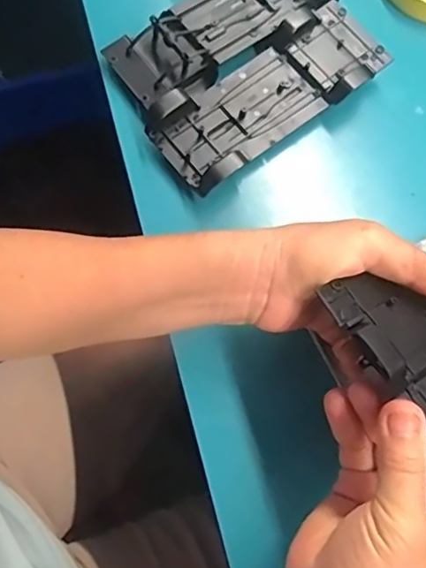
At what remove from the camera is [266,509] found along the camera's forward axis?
0.363 meters

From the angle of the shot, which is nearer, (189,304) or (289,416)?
(189,304)

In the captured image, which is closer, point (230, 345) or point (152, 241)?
point (152, 241)

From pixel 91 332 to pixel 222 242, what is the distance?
0.093 m

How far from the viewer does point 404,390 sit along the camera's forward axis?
29.7cm

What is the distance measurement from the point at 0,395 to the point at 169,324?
0.278 metres

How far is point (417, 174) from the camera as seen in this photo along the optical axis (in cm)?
44.6

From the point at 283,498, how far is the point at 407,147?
283 mm

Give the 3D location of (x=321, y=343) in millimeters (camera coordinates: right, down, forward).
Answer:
(71, 39, 380)

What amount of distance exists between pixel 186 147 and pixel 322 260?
15.8 centimetres

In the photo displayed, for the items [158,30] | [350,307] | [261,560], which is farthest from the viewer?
[158,30]

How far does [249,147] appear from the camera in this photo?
0.422 m

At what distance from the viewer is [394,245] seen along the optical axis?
307mm

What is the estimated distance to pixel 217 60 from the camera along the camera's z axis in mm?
439

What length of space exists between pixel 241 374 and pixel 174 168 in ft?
0.520

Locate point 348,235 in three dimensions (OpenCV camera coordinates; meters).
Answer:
(0.072, -0.026, 0.307)

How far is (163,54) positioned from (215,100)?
2.21 inches

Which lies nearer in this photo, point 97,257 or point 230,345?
point 97,257

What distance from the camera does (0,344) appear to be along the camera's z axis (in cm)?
32.7

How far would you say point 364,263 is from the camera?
0.308 meters

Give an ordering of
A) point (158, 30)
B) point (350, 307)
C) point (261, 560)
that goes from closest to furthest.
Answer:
point (350, 307), point (261, 560), point (158, 30)

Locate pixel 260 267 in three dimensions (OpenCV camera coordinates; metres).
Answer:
(0.026, -0.010, 0.316)

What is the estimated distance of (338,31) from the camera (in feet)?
1.485
